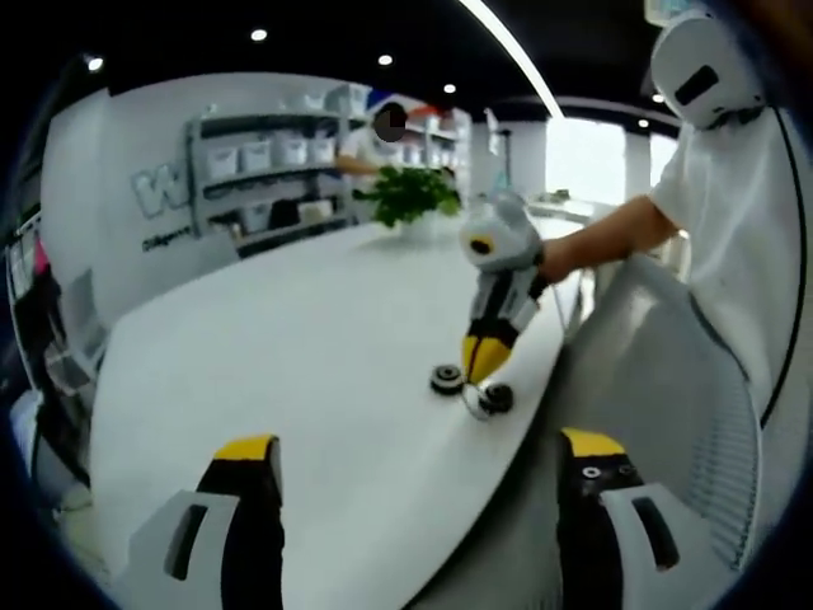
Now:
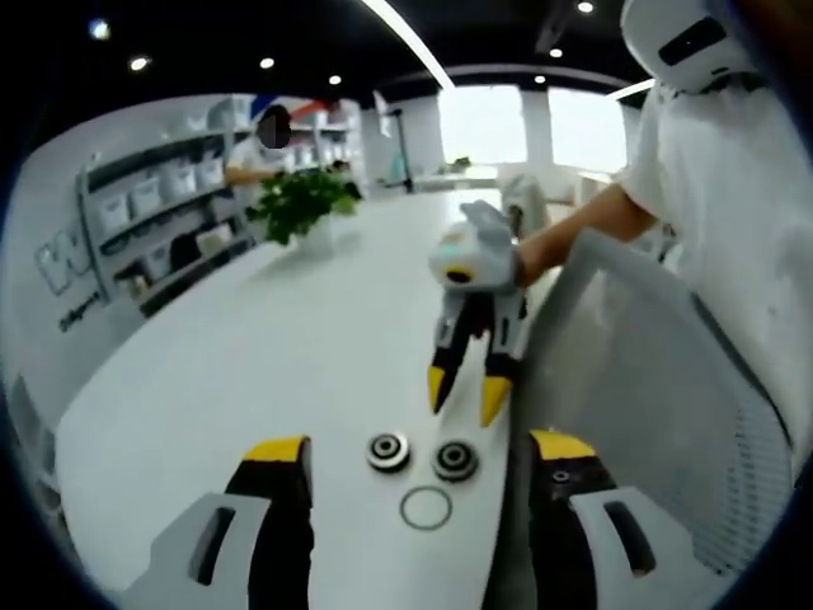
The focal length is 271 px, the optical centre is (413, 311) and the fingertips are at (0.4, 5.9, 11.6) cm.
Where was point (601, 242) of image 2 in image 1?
[640, 260]
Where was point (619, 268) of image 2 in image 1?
[649, 283]
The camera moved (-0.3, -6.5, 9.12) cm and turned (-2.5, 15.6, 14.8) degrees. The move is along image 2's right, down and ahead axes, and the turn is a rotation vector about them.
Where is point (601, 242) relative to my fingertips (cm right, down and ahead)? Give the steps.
Same point in image 1: (640, 260)
Lens distortion: too large to triangulate
Depth by eye ≈ 21.8 cm
Right of the camera ≈ 18.8 cm
Down from the camera ≈ -7.0 cm
Offset = (right, down, depth) - fingertips = (18.8, -7.0, 21.8) - (0.4, 5.9, 11.6) = (18.4, -12.9, 10.2) cm
Is that point where the fingertips would close? no
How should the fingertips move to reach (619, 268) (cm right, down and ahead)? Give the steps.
Same point in image 1: (649, 283)
Lens distortion: too large to triangulate
Depth by eye ≈ 19.4 cm
Right of the camera ≈ 18.8 cm
Down from the camera ≈ -3.9 cm
Offset = (right, down, depth) - fingertips = (18.8, -3.9, 19.4) - (0.4, 5.9, 11.6) = (18.4, -9.8, 7.8) cm
Is that point where the fingertips would close? no
